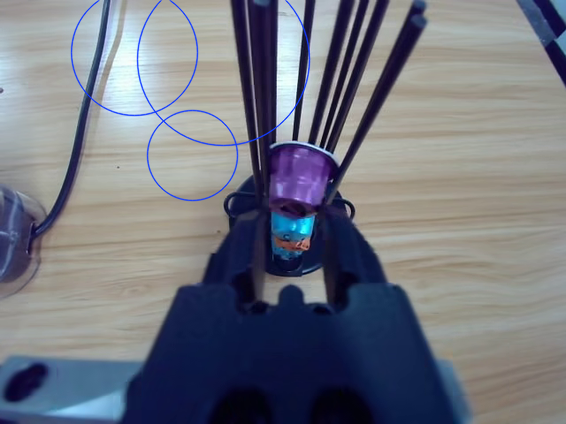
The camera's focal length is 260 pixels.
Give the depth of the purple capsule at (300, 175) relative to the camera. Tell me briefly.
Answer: That's 0.106 m.
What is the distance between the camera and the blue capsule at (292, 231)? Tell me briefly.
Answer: The camera is 0.135 m from the blue capsule at (292, 231).
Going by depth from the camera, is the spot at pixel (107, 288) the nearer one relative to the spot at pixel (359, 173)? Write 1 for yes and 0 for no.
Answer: 1
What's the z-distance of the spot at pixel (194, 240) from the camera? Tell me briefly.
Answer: Estimated at 0.239 m.
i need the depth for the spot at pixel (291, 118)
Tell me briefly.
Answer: Depth: 0.289 m.
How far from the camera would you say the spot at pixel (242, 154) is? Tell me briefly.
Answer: That's 0.270 m.
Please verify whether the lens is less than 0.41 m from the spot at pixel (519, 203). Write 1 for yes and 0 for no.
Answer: 1
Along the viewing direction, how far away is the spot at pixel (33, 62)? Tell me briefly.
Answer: The depth is 0.288 m.
